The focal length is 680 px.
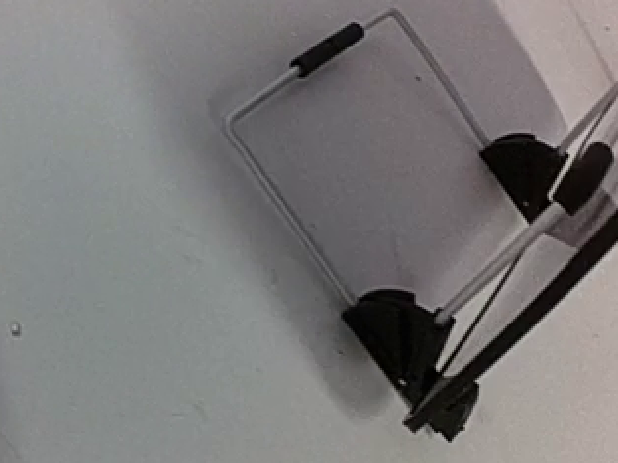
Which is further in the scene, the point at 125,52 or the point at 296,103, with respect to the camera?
the point at 296,103

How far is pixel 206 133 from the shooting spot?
0.29 m

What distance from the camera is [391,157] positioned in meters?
0.35

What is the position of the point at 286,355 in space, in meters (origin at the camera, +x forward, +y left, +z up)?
(0.269, 0.009, -0.050)

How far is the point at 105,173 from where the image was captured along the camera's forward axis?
0.26m

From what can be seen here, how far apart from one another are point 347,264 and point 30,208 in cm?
14.0

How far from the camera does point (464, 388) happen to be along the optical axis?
0.27 meters

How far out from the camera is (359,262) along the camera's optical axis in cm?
30.8

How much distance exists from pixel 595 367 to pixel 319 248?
20.3cm

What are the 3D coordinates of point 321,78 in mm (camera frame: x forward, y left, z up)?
(343, -8, 79)

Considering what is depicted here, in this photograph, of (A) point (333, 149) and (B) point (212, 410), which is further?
(A) point (333, 149)

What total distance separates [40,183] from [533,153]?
0.891 feet

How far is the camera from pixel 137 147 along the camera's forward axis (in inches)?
10.57

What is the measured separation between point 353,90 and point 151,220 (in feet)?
0.48

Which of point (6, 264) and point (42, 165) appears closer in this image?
point (6, 264)

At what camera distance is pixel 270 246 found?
0.28m

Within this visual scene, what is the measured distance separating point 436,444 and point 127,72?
0.21m

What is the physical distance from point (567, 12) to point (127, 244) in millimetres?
471

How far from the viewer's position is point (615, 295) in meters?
0.42

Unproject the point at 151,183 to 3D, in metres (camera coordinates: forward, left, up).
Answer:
(0.265, 0.063, 0.020)

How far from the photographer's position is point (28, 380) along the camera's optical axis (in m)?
0.21

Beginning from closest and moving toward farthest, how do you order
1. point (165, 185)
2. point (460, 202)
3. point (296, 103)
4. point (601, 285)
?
point (165, 185) → point (296, 103) → point (460, 202) → point (601, 285)

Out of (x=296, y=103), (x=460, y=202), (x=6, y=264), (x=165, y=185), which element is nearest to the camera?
(x=6, y=264)
